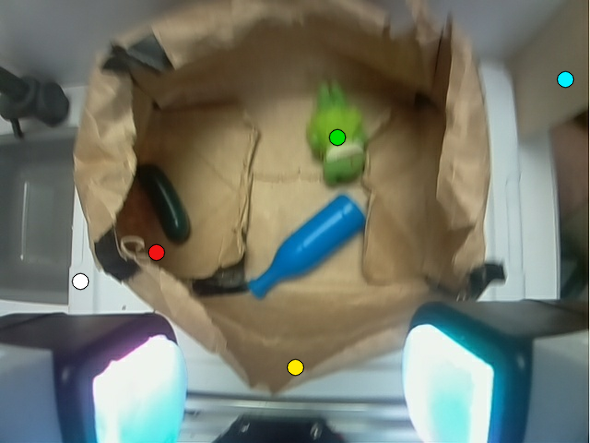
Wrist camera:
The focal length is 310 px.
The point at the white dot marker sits 28.6 cm from the camera.
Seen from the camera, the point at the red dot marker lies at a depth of 26.9 cm.
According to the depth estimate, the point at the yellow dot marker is 14.3 cm from the camera.
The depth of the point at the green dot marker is 24.8 cm.
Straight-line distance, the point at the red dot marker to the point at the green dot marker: 18.6 cm.
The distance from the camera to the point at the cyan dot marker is 20.7 cm.
